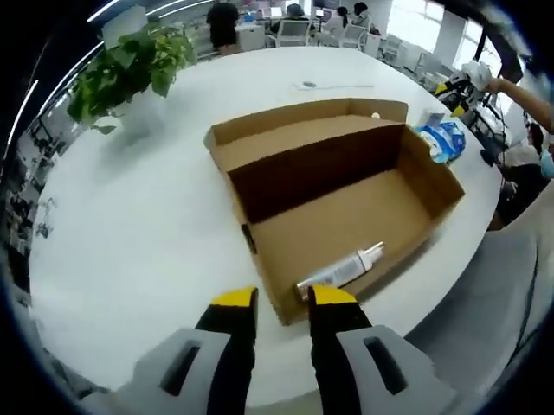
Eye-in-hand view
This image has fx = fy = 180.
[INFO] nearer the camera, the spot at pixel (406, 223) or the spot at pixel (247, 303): spot at pixel (247, 303)
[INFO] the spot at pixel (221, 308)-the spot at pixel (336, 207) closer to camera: spot at pixel (221, 308)
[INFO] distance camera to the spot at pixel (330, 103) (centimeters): 33
